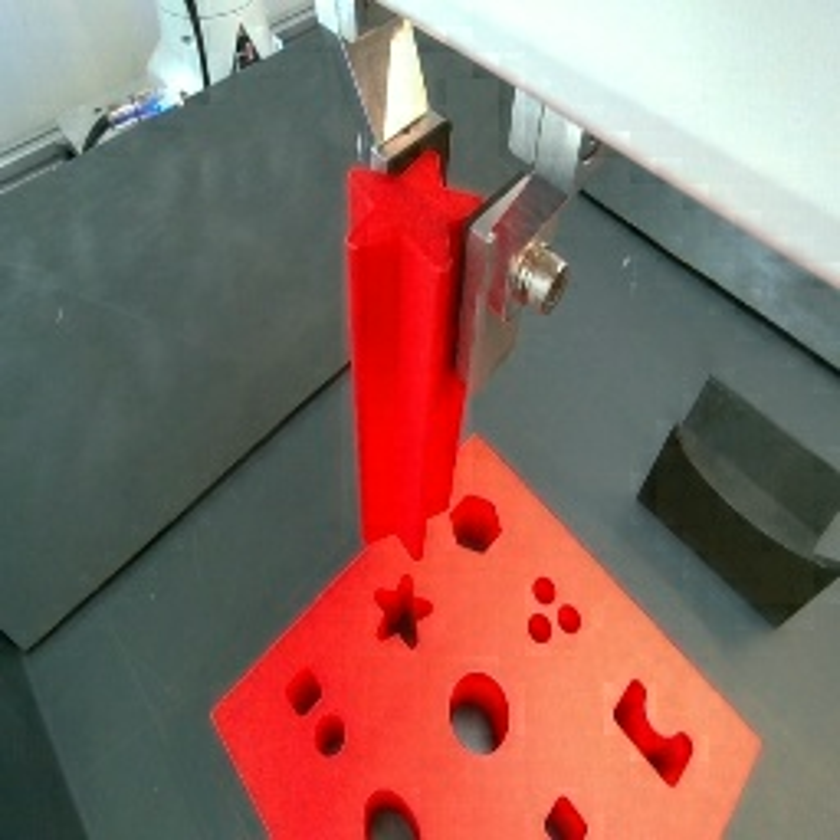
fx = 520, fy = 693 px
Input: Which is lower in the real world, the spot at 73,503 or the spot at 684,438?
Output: The spot at 73,503 is lower.
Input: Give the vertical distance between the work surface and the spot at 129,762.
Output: Its height is 0.0 cm.
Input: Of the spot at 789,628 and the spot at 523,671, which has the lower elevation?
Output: The spot at 789,628 is lower.
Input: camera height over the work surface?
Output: The camera is at 36.6 cm.
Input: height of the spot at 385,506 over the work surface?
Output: It's 21.2 cm up.
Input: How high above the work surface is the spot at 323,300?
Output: It's 4.5 cm up.
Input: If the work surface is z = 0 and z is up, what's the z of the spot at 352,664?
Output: It's 5.0 cm up.
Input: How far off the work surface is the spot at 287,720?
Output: It's 4.9 cm up.
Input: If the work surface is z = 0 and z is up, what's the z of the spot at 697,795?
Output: Its height is 5.0 cm.
